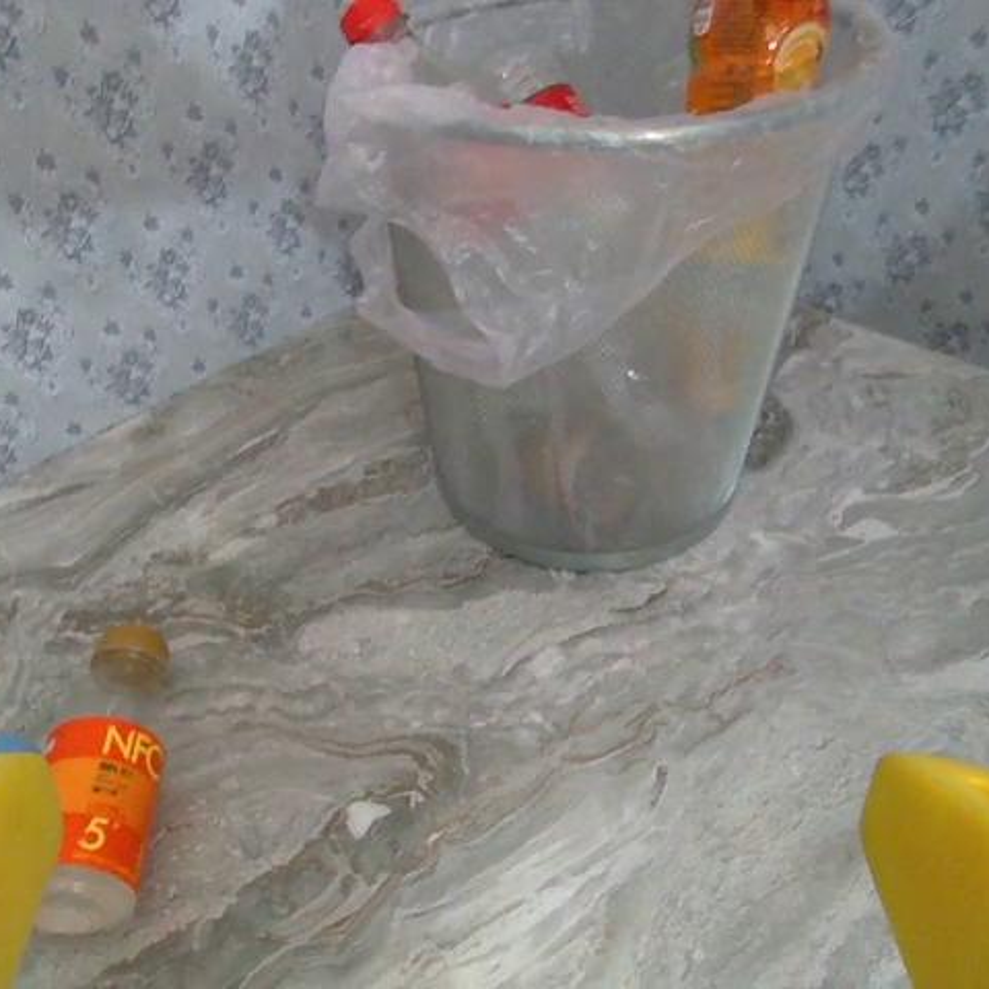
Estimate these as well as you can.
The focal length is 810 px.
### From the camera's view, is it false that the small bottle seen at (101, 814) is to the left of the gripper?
no

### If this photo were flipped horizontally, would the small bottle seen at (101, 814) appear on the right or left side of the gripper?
right

